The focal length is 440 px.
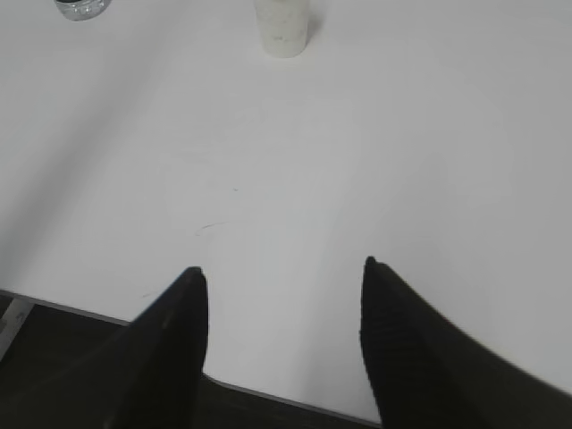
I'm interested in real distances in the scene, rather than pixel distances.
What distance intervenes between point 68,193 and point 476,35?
1.600 ft

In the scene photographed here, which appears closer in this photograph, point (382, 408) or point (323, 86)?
point (382, 408)

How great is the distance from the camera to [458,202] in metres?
0.391

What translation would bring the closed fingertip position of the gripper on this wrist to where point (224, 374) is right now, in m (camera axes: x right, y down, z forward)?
(-0.044, 0.101, 0.195)

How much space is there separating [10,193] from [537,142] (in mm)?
507

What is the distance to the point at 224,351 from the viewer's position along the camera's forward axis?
325 mm

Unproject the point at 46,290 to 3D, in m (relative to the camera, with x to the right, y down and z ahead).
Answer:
(-0.196, 0.075, 0.359)

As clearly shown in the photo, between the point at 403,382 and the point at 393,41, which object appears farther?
the point at 393,41

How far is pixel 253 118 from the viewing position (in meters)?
0.464

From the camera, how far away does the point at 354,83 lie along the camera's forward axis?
490 millimetres

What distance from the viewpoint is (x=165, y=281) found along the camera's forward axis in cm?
35.9

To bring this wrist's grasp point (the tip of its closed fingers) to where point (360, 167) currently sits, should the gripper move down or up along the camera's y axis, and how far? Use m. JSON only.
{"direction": "up", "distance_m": 0.055}

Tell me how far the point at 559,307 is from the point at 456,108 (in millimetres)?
219

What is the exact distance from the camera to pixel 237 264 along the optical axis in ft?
1.197

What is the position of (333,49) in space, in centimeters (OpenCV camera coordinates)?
(5.5, -17.8, 52.7)

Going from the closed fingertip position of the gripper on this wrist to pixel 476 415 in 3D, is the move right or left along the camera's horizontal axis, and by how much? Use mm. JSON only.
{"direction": "right", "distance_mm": 27}

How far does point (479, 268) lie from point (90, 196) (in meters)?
0.348

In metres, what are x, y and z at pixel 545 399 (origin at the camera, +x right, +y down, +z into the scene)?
(0.037, 0.029, 0.063)

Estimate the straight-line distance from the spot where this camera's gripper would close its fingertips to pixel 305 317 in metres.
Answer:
0.226

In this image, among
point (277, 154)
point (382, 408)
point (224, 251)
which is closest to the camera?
point (382, 408)

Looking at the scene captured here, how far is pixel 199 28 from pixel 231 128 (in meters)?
0.189

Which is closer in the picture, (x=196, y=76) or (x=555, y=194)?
(x=555, y=194)

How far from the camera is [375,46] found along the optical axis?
0.527 metres

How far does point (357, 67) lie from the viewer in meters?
0.505

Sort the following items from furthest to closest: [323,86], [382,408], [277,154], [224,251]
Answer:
[323,86] > [277,154] > [224,251] > [382,408]

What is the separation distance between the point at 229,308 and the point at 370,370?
0.244 meters

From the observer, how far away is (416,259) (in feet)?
1.183
